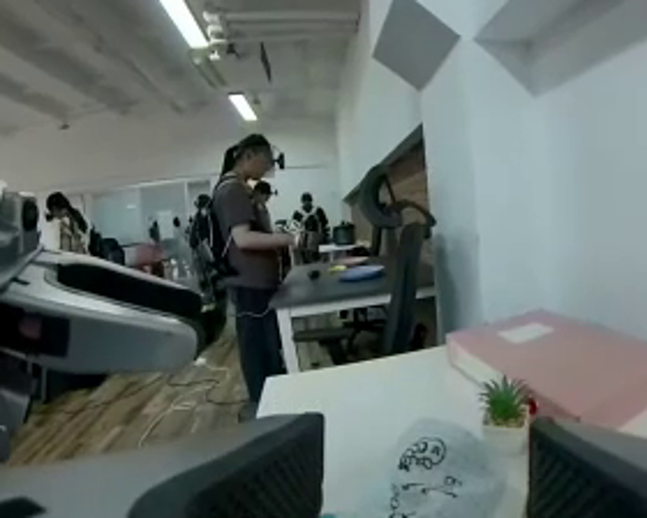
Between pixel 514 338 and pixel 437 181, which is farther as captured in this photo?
pixel 437 181

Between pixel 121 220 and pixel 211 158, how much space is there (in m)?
1.714

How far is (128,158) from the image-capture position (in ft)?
17.265

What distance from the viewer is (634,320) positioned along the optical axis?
46.9cm

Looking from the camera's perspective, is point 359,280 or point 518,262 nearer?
point 518,262

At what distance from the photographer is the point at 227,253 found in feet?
5.863

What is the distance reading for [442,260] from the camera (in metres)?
1.061

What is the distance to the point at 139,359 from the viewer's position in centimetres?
17.3

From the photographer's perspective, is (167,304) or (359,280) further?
(359,280)

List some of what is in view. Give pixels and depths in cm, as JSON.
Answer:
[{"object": "pouch", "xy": [428, 507], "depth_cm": 24.5}]

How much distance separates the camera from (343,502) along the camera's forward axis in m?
0.334

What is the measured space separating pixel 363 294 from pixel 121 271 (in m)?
1.290

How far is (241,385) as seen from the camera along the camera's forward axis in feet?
8.314

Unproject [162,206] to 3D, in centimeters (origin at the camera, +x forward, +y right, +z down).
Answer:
(532.5, -244.4, -75.7)

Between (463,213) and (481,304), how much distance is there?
0.791ft

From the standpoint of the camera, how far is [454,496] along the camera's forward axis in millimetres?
260

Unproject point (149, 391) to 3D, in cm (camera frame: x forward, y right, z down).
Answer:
(258.2, -134.9, 97.9)

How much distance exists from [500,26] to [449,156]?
0.371 meters
